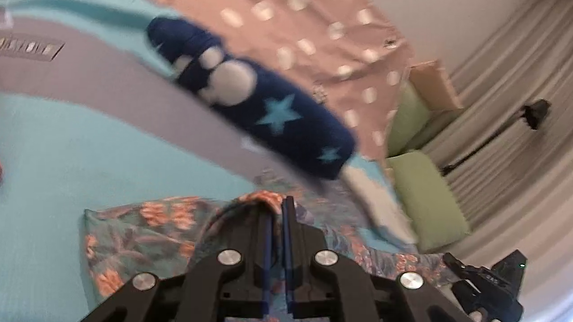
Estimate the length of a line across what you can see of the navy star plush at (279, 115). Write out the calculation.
Real size ≈ 5.0 cm
Endpoints: (260, 119), (296, 112)
Size in pixels = √((296 − 260)² + (119 − 112)²) = 37 px
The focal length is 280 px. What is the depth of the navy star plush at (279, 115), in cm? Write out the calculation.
Distance from the camera = focal length × real size ÷ size in pixels = 280 × 5.0 ÷ 37 = 37.8 cm
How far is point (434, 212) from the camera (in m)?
1.06
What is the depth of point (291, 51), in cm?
85.1
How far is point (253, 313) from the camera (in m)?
0.07
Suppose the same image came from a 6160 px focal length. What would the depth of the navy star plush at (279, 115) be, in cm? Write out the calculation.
Distance from the camera = focal length × real size ÷ size in pixels = 6160 × 5.0 ÷ 37 = 832.4 cm
